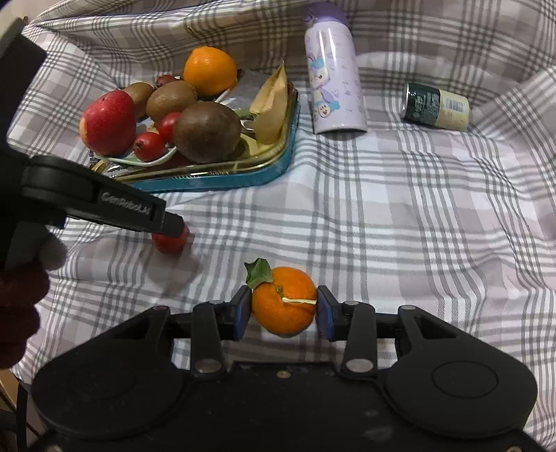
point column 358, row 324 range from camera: 78 mm
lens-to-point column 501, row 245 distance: 182 mm
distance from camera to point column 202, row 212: 242 mm
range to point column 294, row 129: 287 mm
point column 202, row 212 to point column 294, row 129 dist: 141 mm
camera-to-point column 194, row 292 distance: 205 mm
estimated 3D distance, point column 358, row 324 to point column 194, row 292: 164 mm
